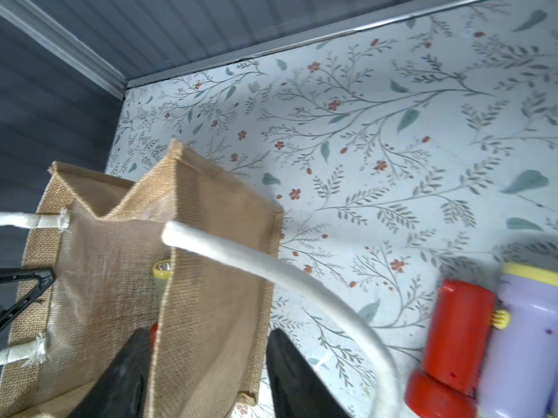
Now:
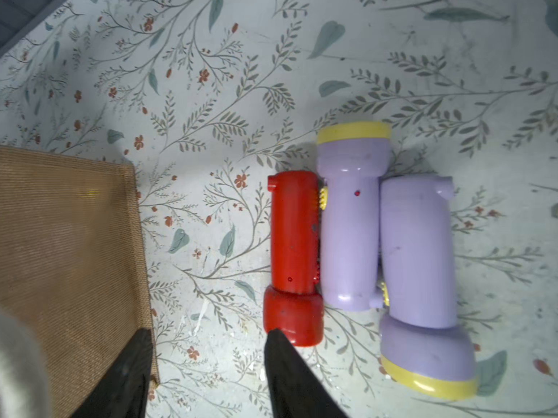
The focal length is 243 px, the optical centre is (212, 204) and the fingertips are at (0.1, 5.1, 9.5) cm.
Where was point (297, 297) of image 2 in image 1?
[457, 394]
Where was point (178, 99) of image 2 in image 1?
[348, 174]
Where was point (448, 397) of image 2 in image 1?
out of view
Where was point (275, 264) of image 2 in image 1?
[430, 353]
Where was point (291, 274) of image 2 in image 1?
[455, 371]
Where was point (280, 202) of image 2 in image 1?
[453, 306]
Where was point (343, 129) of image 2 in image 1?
[541, 273]
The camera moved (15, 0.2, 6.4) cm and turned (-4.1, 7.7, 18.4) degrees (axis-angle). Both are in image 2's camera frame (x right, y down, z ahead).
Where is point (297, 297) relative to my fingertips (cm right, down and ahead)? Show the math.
In image 1: (457, 394)
Lens distortion: small
With the camera's turn undone = (457, 394) rotated by (4.1, -7.7, -18.4) degrees = (427, 280)
Disparity in x = 427 - 297 = 130 px
Pixels from centre = 427 - 212 = 215 px
Depth = (focal length * move right - pixels from centre * move ahead) / disparity = (243 * 15 - 215 * 6.4) / 130 = (3645 - 1376) / 130 = 2269 / 130 = 17.5 cm
Right of the camera: about 6.1 cm
Down from the camera: about 6.2 cm
Offset = (right, down, depth) - fingertips = (6.1, 6.2, 17.5) - (0.1, 5.1, 9.5) = (6.0, 1.1, 8.0) cm
Between the fingers? no
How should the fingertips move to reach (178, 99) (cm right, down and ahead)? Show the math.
In image 1: (348, 174)
Lens distortion: small
With the camera's turn undone = (348, 174) rotated by (4.1, -7.7, -18.4) degrees = (292, 124)
Disparity in x = 292 - 178 = 114 px
Pixels from centre = 292 - 212 = 80 px
Depth = (focal length * move right - pixels from centre * move ahead) / disparity = (243 * 15 - 80 * 6.4) / 114 = (3645 - 512) / 114 = 3133 / 114 = 27.5 cm
Right of the camera: about -3.8 cm
Down from the camera: about -11.1 cm
Offset = (right, down, depth) - fingertips = (-3.8, -11.1, 27.5) - (0.1, 5.1, 9.5) = (-3.9, -16.2, 18.0) cm
Between the fingers? no
